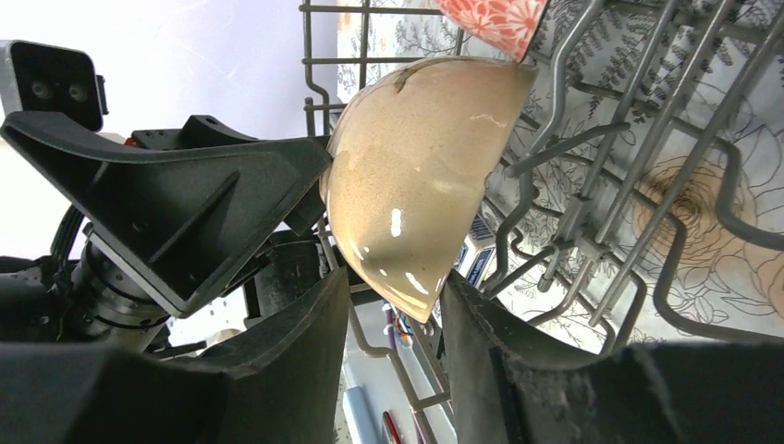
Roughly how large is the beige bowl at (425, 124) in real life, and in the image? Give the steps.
Real size ~ 8.2 cm
Edges: (359, 274), (455, 57)
Apparent size = sqrt((455 - 359)**2 + (274 - 57)**2) = 237 px
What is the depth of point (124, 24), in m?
0.46
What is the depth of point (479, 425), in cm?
7.9
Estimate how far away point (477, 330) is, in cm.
8.6
